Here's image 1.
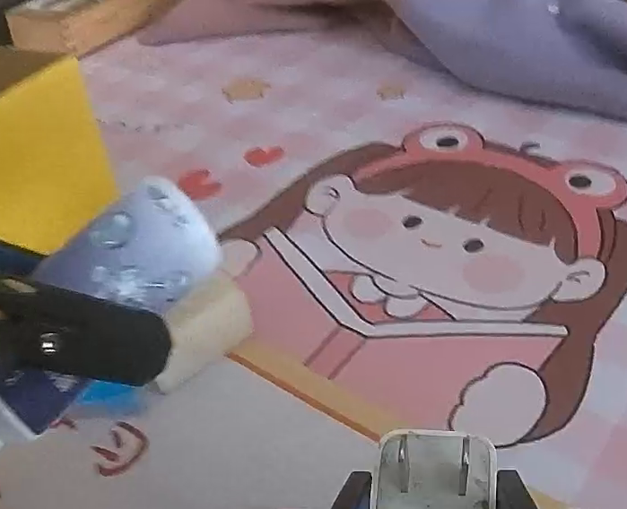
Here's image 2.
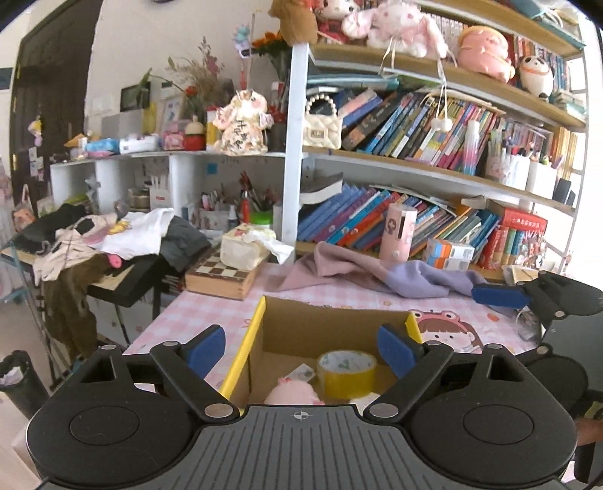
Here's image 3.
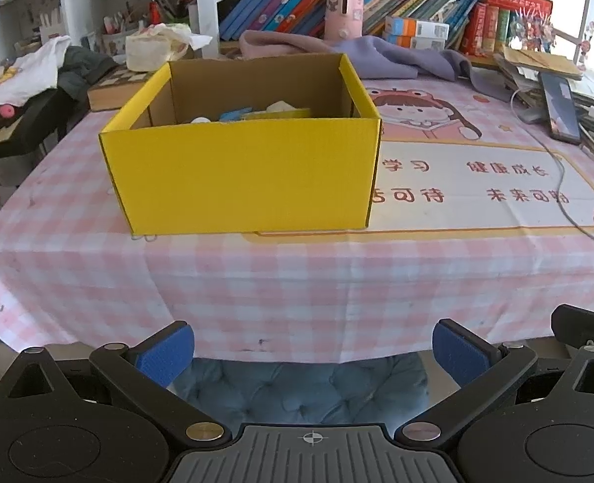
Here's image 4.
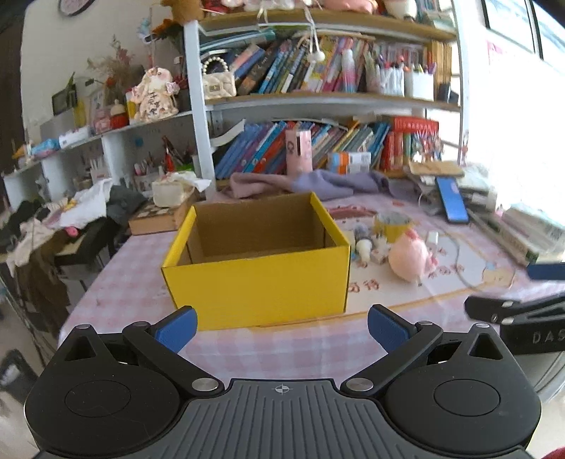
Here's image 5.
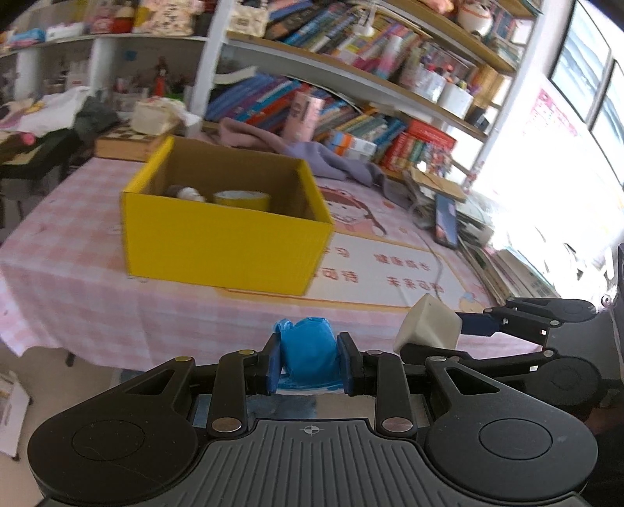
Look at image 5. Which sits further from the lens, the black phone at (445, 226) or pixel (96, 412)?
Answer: the black phone at (445, 226)
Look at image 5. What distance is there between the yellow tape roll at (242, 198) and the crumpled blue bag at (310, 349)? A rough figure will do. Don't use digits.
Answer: thirty-three centimetres
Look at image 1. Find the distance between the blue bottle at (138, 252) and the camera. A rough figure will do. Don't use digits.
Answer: sixteen centimetres
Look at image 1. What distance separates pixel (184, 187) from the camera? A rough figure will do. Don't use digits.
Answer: forty centimetres
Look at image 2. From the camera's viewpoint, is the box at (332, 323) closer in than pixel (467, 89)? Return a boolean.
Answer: true
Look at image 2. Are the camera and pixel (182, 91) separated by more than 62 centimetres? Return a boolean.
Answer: true
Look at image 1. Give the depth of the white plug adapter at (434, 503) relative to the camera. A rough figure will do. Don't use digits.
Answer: twelve centimetres
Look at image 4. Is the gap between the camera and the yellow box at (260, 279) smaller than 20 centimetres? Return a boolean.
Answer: false
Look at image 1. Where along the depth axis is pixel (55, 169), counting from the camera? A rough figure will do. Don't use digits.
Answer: thirty centimetres
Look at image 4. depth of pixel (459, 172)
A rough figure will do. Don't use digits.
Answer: sixty-six centimetres
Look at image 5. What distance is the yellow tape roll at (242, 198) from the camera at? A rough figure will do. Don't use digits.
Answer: forty-one centimetres
